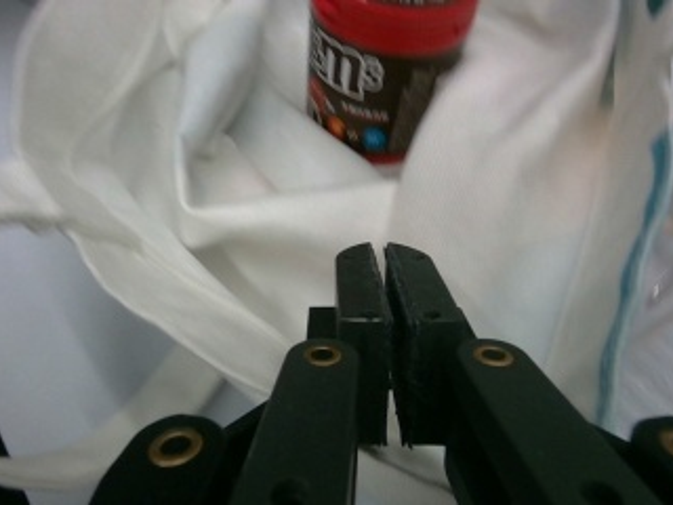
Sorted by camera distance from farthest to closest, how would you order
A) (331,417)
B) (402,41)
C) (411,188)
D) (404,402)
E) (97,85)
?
(97,85)
(402,41)
(411,188)
(404,402)
(331,417)

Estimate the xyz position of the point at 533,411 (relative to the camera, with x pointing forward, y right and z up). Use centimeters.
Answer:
(5.8, 2.5, -2.0)

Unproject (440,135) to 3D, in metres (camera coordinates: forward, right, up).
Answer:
(0.148, 0.034, 0.038)

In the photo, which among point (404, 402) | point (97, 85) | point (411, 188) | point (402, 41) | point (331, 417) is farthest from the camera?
point (97, 85)

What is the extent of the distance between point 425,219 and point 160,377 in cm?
10.2

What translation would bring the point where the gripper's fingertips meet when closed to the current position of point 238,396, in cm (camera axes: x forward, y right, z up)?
(3.6, -4.1, -4.0)

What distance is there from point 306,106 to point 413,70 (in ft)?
0.23

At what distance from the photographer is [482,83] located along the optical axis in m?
0.17

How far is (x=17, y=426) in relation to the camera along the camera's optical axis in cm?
14.3

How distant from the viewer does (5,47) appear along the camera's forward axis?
0.23 meters

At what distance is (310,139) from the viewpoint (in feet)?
0.66

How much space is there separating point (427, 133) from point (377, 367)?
3.71 inches

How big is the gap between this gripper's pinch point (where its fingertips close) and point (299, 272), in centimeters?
4.4

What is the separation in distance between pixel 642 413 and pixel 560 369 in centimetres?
3.2

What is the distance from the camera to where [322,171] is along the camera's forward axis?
7.65 inches

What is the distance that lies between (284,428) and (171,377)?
0.11 meters

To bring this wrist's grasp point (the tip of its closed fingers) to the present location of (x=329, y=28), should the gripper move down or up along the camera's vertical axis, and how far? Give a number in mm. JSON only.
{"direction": "up", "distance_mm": 87}

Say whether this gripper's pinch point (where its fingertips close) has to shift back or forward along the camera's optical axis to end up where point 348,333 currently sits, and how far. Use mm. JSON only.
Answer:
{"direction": "back", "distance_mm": 34}

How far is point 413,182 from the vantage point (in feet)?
0.45

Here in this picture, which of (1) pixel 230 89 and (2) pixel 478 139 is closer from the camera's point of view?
(2) pixel 478 139

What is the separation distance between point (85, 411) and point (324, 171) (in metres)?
0.12

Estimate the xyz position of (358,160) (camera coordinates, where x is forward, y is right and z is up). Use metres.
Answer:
(0.197, 0.010, 0.039)

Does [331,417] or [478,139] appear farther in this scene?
[478,139]

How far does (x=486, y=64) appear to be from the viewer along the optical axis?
17.5 centimetres

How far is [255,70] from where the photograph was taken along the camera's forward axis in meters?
0.22

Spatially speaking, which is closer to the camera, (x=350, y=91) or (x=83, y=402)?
(x=83, y=402)

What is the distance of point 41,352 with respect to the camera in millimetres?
156
